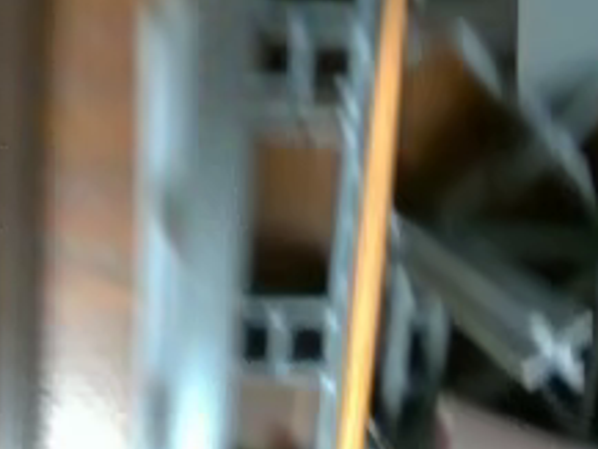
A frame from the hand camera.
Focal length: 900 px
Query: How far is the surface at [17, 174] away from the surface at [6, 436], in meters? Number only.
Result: 0.069
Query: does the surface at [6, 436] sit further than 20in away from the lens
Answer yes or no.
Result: No
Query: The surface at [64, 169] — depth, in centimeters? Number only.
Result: 21.3
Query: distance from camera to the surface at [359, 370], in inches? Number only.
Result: 8.6
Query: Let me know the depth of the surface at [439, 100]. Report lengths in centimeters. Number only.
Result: 22.3
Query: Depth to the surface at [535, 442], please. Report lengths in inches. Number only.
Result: 6.6
